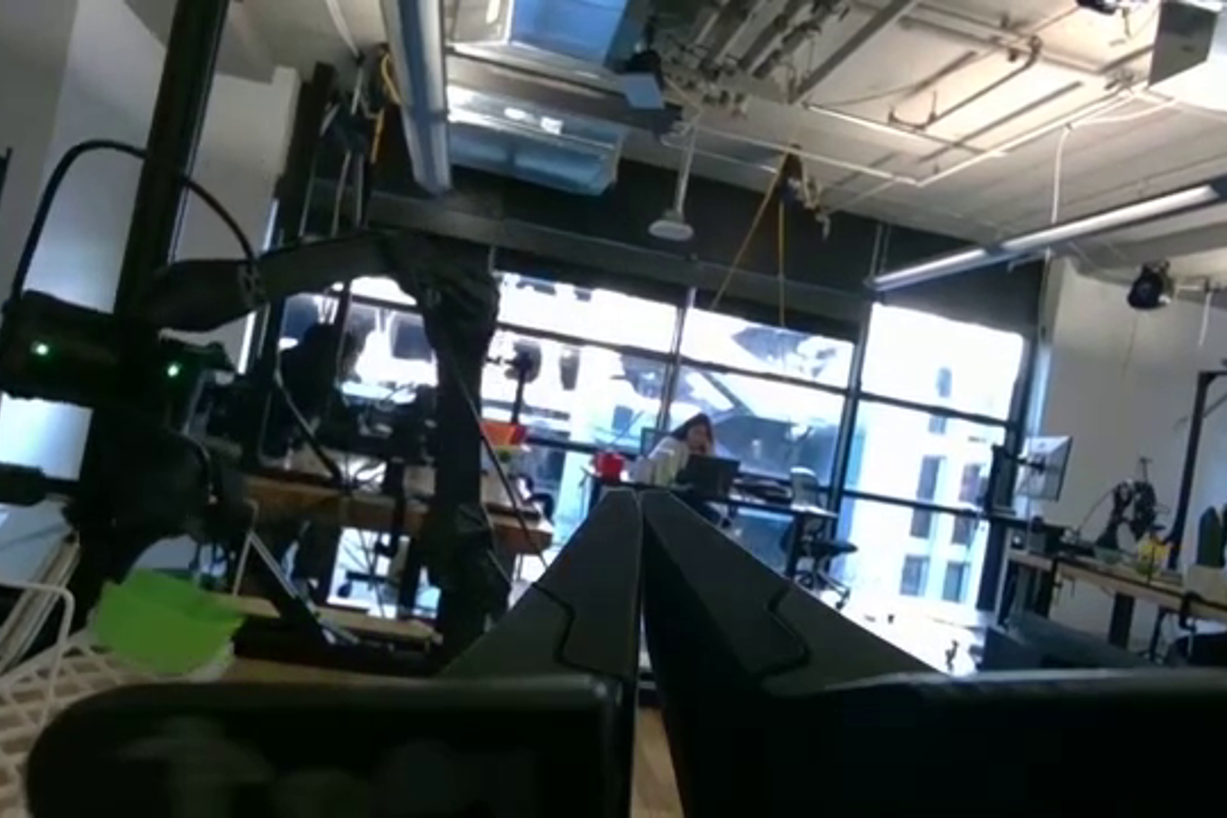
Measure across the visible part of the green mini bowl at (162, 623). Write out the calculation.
Actual span: about 10.5 cm
Edge pixels: (100, 595), (221, 649)
Apparent span = sqrt((221 - 100)^2 + (649 - 595)^2) = 133 px
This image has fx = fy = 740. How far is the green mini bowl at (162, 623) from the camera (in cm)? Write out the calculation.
Depth = focal length * actual span / apparent span = 740 * 10.5 / 133 = 58.4 cm
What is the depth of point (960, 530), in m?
4.811
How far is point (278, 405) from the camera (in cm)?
203.9
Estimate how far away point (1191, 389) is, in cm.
405.6
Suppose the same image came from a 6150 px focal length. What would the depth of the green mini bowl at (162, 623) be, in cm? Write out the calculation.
Depth = focal length * actual span / apparent span = 6150 * 10.5 / 133 = 485.5 cm
